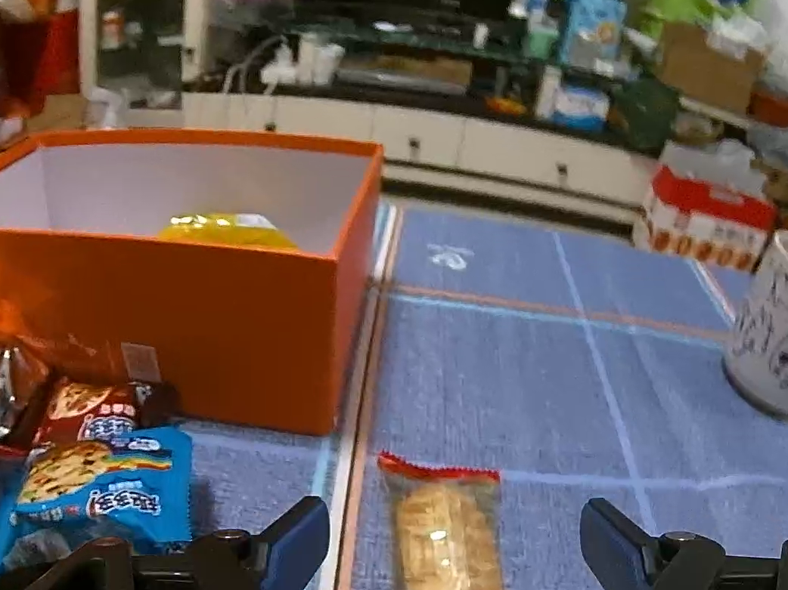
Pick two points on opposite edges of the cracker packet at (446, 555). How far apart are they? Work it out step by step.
Real size: about 4.2 cm
Endpoints: (395, 561), (498, 549)
Size in pixels = sqrt((498 - 395)^2 + (561 - 549)^2) = 104 px
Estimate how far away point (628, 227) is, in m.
1.583
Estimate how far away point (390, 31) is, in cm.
136.5
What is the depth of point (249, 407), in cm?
26.9
